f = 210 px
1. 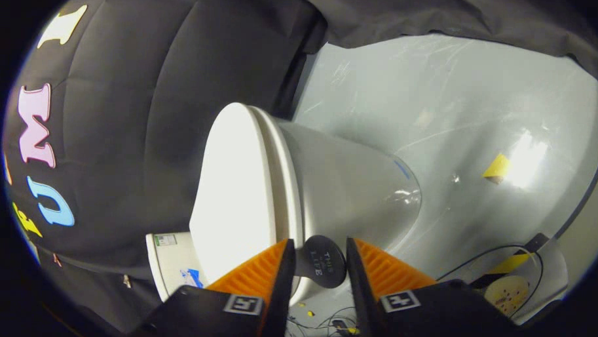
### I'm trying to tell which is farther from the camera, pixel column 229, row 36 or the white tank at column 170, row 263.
Pixel column 229, row 36.

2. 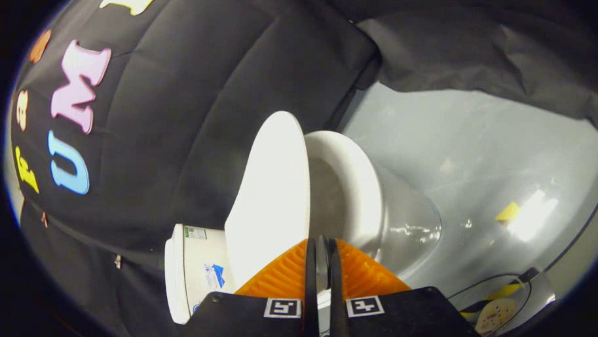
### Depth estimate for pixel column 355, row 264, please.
106 mm.

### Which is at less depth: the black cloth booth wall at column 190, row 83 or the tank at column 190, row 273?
The tank.

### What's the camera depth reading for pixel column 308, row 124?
973 mm.

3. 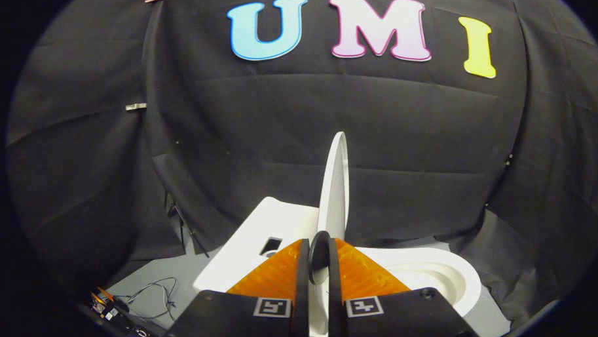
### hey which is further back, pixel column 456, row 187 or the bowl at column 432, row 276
Pixel column 456, row 187.

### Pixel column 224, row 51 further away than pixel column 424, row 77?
Yes.

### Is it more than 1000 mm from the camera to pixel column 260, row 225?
No.

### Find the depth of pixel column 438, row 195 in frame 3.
845 mm.

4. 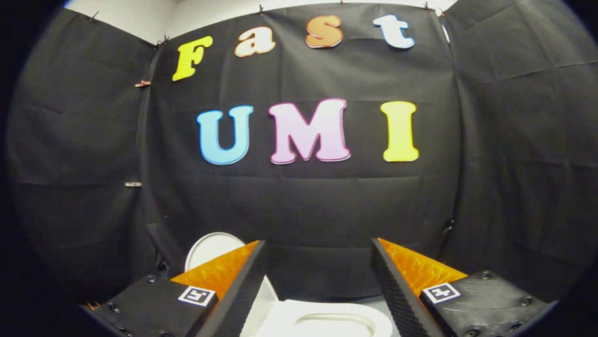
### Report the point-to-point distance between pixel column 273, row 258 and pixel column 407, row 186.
829 mm.

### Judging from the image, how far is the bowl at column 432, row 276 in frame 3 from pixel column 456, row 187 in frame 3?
522 mm.

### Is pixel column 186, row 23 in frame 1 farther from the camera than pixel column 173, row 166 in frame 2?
No.

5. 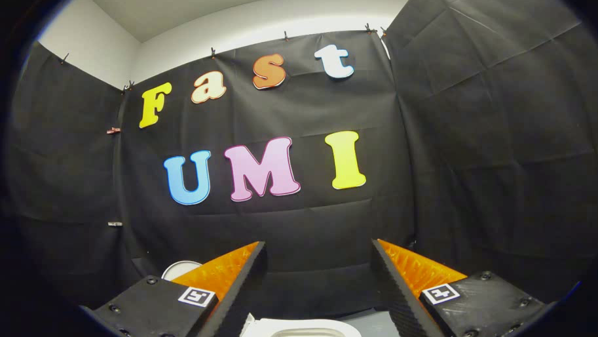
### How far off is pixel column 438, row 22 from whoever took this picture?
518 mm.

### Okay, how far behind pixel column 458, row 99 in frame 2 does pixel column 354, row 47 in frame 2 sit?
261 mm.

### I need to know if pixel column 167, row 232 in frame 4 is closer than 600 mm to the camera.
No.

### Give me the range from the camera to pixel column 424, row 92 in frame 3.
642 mm.

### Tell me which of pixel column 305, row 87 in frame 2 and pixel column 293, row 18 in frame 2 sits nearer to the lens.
Pixel column 293, row 18 in frame 2.

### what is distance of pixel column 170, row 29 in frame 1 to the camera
438 mm.

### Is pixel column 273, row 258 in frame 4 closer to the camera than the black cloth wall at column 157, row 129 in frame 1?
No.

